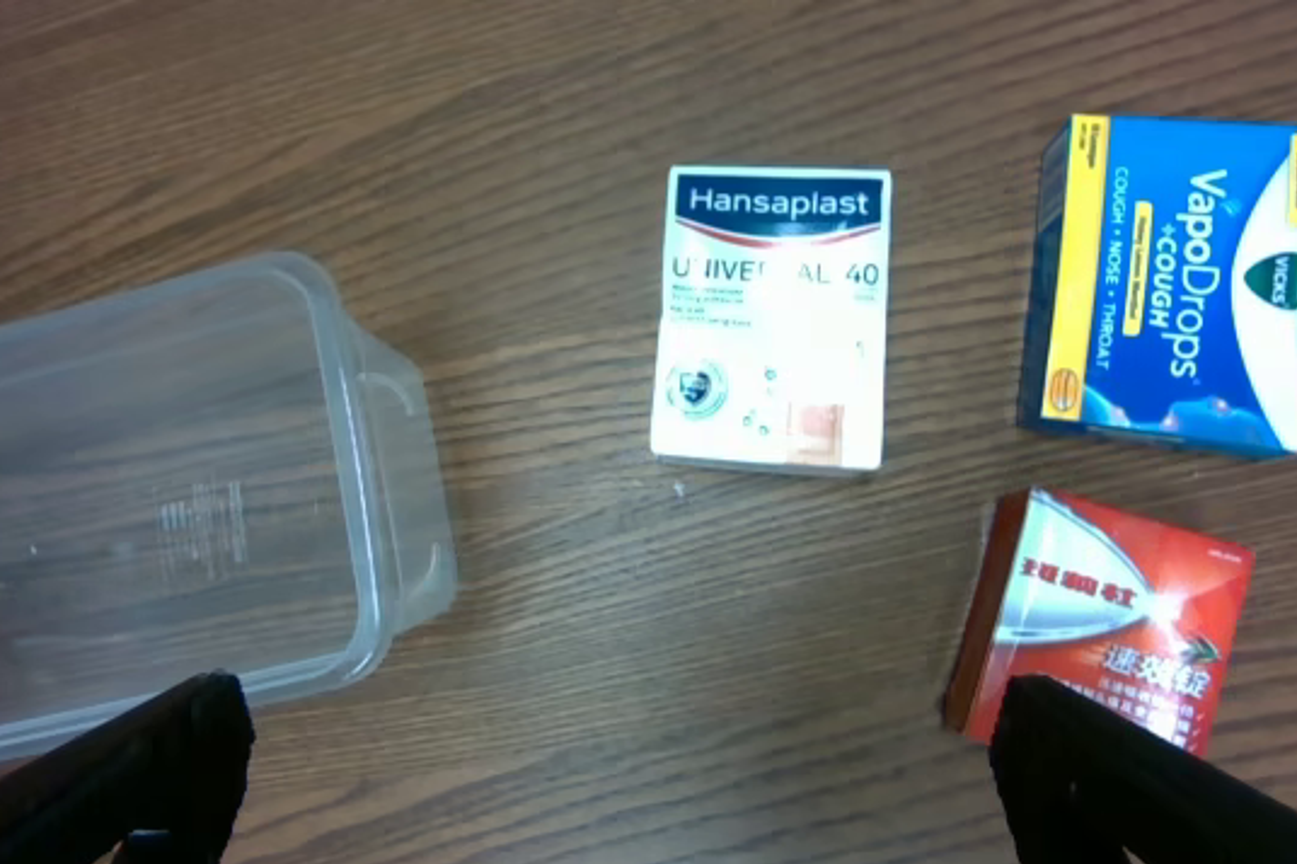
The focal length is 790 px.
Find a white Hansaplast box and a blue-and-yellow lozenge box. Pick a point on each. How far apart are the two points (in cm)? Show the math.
White Hansaplast box: at (770, 366), depth ~ 27.6 cm
Blue-and-yellow lozenge box: at (1179, 214), depth ~ 26.8 cm
Offset in the image plane ~ 14.9 cm
Depth offset = 27.6 - 26.8 = 0.8 cm
Distance = sqrt(offset in the image plane**2 + depth offset**2) = sqrt(14.9**2 + 0.8**2) = 14.9 cm
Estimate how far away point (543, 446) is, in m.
0.32
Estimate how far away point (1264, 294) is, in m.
0.26
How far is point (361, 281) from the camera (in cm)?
34.3
